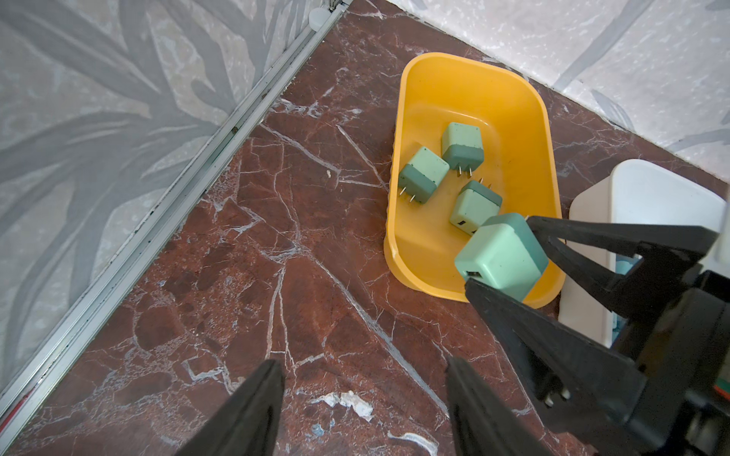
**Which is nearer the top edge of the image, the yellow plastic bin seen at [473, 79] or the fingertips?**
The yellow plastic bin seen at [473, 79]

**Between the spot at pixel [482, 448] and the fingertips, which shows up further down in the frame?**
The spot at pixel [482, 448]

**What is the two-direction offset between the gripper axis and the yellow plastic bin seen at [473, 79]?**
12.8 cm right, 9.6 cm up

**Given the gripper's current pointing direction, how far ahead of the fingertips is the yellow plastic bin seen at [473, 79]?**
About 27.4 cm

